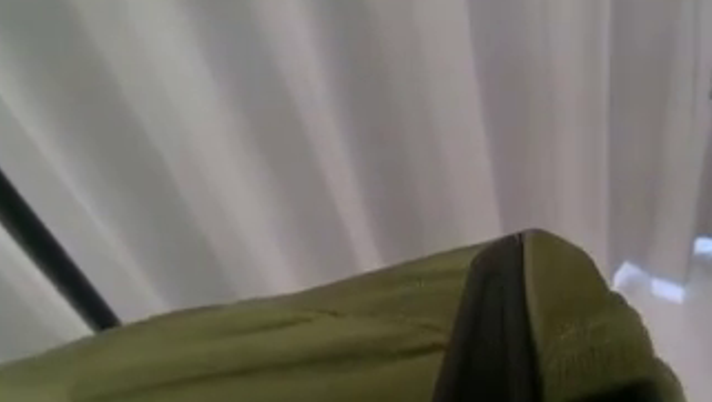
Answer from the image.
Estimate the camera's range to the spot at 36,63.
Estimated at 1140 millimeters.
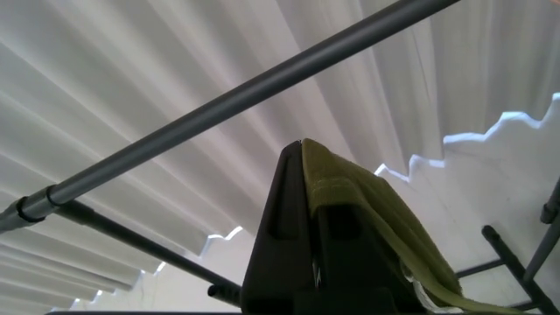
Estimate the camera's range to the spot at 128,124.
Estimated at 1002 millimeters.
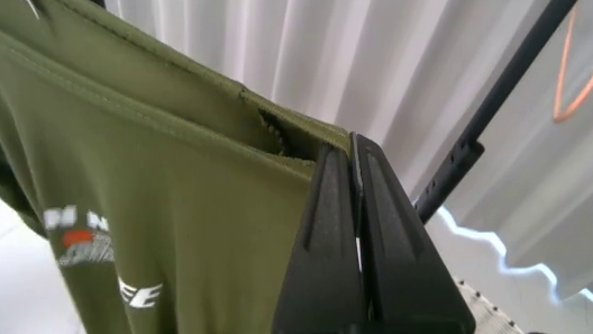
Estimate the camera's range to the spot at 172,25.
Estimated at 1513 millimeters.
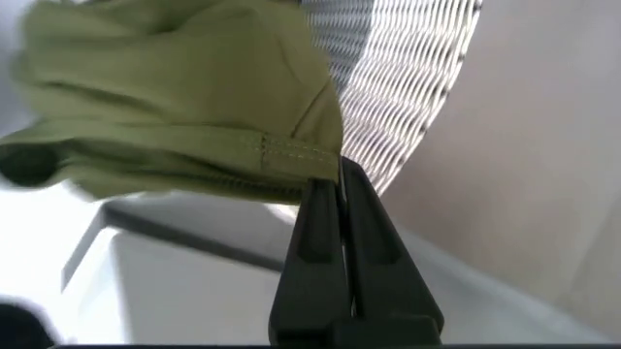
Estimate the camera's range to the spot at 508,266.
Estimated at 631 millimeters.
